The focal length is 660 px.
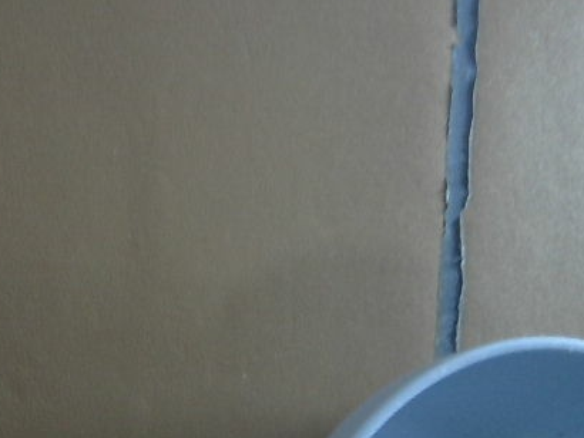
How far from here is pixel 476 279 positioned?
274 millimetres

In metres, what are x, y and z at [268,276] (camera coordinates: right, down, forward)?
(-0.009, 0.021, 0.245)

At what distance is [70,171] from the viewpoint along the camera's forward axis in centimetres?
22.7

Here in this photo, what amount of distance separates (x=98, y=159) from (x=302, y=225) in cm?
7.8

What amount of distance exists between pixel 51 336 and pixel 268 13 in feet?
0.477

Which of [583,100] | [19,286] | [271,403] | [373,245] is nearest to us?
[19,286]

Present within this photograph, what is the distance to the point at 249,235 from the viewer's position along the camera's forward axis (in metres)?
0.245

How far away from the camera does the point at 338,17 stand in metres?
0.271

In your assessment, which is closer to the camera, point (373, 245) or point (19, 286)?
point (19, 286)

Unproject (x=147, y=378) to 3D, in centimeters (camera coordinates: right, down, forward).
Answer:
(-5.0, 5.5, 22.3)

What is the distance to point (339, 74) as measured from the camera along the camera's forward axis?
0.267 m

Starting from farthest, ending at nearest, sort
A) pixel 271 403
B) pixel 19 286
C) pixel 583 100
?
pixel 583 100
pixel 271 403
pixel 19 286

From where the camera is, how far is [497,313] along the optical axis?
0.903ft

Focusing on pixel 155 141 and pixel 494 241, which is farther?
pixel 494 241

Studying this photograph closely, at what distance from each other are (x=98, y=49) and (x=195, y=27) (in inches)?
1.46

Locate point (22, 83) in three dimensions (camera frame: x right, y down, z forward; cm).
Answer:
(-9.3, -4.7, 22.6)

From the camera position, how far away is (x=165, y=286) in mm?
231

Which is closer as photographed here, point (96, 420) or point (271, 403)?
point (96, 420)

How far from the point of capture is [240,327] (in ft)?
0.780

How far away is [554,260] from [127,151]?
0.598 feet

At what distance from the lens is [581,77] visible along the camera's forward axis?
0.304 m

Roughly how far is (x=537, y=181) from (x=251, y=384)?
150 millimetres

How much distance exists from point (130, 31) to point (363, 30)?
0.093 meters
